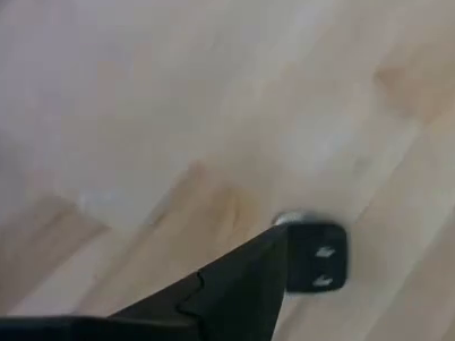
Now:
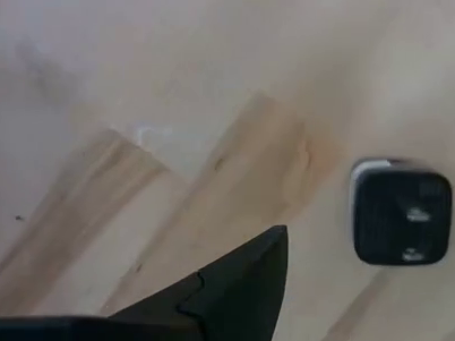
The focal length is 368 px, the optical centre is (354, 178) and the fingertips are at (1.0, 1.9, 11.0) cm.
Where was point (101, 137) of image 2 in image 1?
[46, 202]
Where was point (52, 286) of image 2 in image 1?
out of view
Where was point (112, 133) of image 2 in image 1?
[57, 198]
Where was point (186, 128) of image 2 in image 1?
[129, 191]
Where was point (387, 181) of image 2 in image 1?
[301, 228]
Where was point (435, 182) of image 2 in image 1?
[335, 229]
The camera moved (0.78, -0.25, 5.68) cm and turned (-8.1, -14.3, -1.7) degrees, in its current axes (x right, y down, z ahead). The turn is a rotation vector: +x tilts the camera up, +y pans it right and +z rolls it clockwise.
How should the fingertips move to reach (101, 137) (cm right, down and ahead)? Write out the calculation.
Match in image 1: (46, 202)
Lens distortion: small
Corrected for the turn = (46, 202) rotated by (8.1, 14.3, 1.7) degrees = (177, 143)
Shift in x = 177 - 101 = 76 px
Pixels from centre = 177 - 354 = -177 px
Depth = (focal length * move right - pixels from centre * move ahead) / shift = (368 * 0.78 - (-177) * 5.68) / 76 = (287.04 - (-1005.36)) / 76 = 1292.4 / 76 = 17.0 cm
Right of the camera = (x - centre x) * depth / focal length = (101 - 354) * 17.0 / 368 = -11.7 cm
Down from the camera = (y - centre y) * depth / focal length = (137 - 178) * 17.0 / 368 = -1.9 cm
Offset = (right, down, depth) - fingertips = (-11.7, -1.9, 17.0) - (1.0, 1.9, 11.0) = (-12.7, -3.8, 6.0) cm
Between the fingers? no
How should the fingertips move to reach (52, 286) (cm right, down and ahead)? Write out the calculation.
Match in image 1: out of view, so can't triangulate
Depth by eye ~ 18.6 cm
Right of the camera ~ -15.5 cm
Down from the camera ~ 5.5 cm
Offset = (right, down, depth) - fingertips = (-15.5, 5.5, 18.6) - (1.0, 1.9, 11.0) = (-16.5, 3.6, 7.6) cm
Between the fingers? no
